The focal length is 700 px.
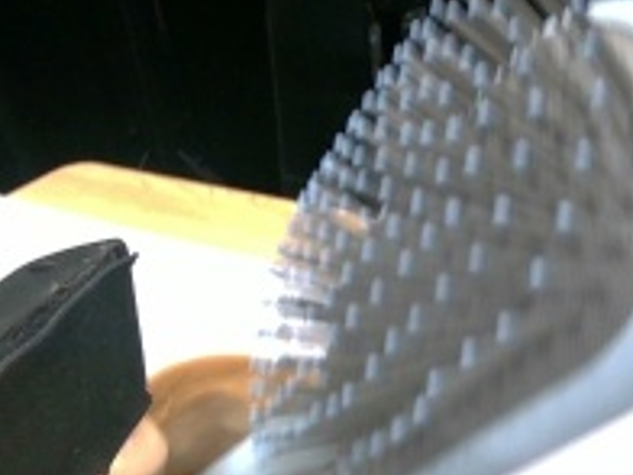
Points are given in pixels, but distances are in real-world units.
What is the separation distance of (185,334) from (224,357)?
0.484ft

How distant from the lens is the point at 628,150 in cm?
8.3

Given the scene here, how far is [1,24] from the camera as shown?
4.462 ft

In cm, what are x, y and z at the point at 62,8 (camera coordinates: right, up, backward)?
(-47.7, 44.0, -143.7)

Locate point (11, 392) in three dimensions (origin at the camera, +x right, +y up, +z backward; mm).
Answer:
(-28, -14, -69)

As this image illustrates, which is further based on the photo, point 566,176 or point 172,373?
point 172,373

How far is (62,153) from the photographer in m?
1.532

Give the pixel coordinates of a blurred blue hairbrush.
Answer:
(518,237)

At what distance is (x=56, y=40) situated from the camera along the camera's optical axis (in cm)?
144.9

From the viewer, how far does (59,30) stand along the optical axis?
4.748 feet

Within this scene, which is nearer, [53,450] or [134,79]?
[53,450]

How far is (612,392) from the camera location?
0.278ft

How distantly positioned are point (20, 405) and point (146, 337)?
1.043 feet

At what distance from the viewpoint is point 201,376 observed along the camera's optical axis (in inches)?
9.29

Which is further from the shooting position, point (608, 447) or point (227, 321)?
point (227, 321)

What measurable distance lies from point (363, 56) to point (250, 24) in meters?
0.326

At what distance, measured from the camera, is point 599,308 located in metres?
0.083

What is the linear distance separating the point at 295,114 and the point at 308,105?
4.2 centimetres
